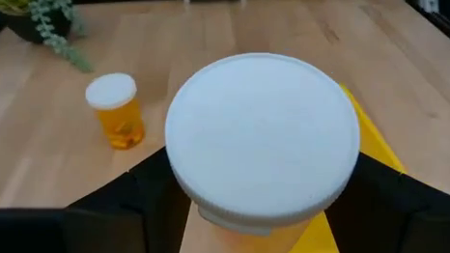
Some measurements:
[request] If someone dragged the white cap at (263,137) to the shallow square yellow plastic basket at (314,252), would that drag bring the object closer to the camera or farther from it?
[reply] farther
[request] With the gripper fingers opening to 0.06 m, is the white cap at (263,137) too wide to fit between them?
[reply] nope
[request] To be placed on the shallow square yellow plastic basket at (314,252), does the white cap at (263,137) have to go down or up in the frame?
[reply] down
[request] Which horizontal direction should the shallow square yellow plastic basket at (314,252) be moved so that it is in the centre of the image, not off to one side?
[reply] left
